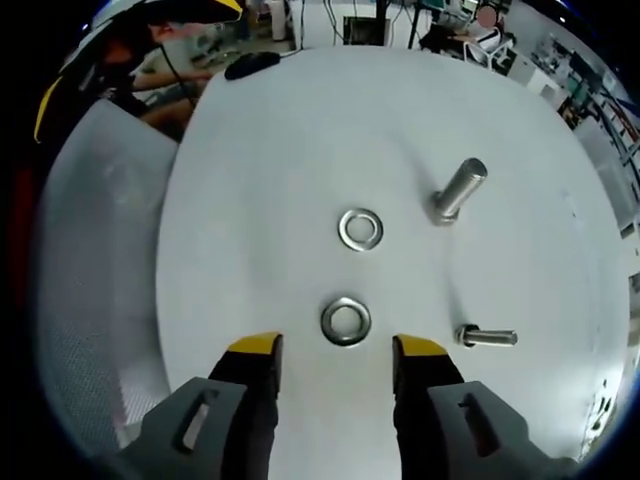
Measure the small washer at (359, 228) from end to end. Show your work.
Actual span ~ 3.6 cm
Opposite edges: (345, 214), (376, 245)
Span in the image = sqrt((376 - 345)**2 + (245 - 214)**2) = 44 px
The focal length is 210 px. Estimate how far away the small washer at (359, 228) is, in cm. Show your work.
Depth = focal length * actual span / span in the image = 210 * 3.6 / 44 = 17.2 cm
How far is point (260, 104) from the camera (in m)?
0.232
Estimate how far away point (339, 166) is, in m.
0.186
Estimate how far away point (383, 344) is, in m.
0.135
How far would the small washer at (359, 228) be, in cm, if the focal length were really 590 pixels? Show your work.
Depth = focal length * actual span / span in the image = 590 * 3.6 / 44 = 48.3 cm
